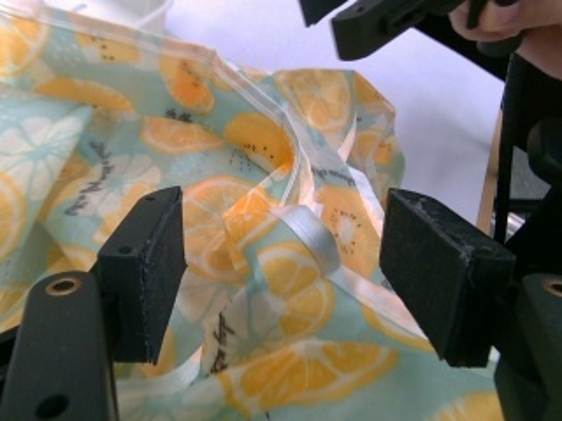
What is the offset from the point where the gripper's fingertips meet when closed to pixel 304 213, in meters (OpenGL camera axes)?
(0.008, 0.001, -0.019)

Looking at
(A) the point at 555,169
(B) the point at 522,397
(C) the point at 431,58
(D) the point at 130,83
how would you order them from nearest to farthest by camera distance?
(B) the point at 522,397
(D) the point at 130,83
(A) the point at 555,169
(C) the point at 431,58

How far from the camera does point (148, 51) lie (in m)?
0.168

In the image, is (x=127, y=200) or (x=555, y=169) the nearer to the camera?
(x=127, y=200)

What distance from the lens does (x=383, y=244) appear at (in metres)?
0.115

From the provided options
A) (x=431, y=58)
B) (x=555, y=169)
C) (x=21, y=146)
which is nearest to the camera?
(x=21, y=146)

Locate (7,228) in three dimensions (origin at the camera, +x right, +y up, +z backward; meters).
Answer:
(-0.106, -0.007, -0.138)

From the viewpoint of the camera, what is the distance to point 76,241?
144mm

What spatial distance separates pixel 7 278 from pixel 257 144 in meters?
0.123

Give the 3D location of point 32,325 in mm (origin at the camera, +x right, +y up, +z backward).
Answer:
(-39, -18, -57)

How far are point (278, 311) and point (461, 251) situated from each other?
6.0 cm

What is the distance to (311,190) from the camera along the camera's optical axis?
0.549 feet

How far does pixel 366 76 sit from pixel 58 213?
0.301m

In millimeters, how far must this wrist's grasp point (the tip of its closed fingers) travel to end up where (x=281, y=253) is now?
16

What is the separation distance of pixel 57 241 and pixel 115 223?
0.086ft

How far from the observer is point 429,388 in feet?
0.366

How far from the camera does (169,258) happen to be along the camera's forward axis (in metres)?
0.090

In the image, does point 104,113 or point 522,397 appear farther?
point 104,113

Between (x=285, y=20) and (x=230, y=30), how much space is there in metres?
0.063

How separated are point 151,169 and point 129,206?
0.078 ft

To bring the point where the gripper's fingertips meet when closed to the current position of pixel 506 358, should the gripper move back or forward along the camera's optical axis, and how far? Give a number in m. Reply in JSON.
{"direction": "back", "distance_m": 0.038}

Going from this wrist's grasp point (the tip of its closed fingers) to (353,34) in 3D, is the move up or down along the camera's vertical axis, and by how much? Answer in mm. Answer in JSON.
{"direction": "up", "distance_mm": 75}

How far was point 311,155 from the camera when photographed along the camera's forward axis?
0.181m

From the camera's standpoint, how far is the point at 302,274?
121 millimetres

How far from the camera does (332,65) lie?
355 millimetres

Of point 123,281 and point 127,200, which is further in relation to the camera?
point 127,200

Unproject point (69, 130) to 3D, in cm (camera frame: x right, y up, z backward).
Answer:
(-9.3, 3.5, -15.9)
